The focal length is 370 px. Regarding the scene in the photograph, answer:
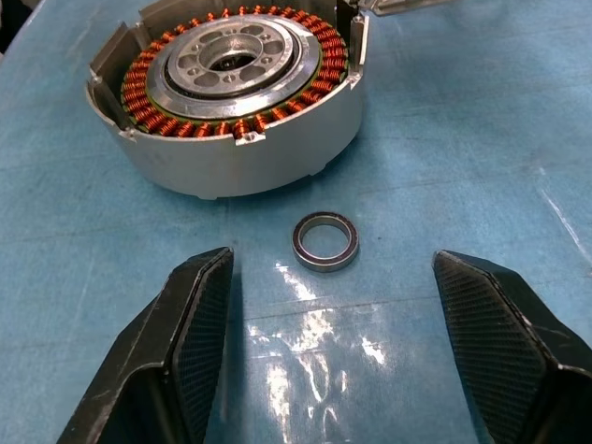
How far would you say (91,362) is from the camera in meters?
0.099

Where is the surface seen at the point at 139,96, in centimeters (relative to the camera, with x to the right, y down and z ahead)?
(-5.2, -4.2, 12.1)

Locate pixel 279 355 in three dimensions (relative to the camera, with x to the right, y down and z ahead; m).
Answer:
(-0.004, 0.035, 0.096)

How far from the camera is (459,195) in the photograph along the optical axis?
11.8 cm

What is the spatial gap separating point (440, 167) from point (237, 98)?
0.071 meters

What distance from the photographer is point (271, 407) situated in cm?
9.0

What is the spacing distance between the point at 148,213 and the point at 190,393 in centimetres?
7.6

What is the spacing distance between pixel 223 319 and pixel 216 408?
0.071 ft

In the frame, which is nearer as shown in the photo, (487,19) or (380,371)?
(380,371)

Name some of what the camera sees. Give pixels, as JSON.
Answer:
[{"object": "tiny loose ring", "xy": [325, 240]}]

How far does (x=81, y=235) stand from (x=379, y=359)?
10.3 cm

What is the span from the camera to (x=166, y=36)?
0.461 feet

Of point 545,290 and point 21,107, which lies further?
point 21,107

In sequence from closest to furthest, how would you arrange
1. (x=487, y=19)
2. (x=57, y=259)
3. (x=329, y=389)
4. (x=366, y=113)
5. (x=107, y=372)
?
(x=107, y=372), (x=329, y=389), (x=57, y=259), (x=366, y=113), (x=487, y=19)

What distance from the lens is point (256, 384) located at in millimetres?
93

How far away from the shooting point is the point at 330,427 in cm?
8.6

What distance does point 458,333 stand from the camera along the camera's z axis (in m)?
0.088

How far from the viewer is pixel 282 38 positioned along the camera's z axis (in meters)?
0.126
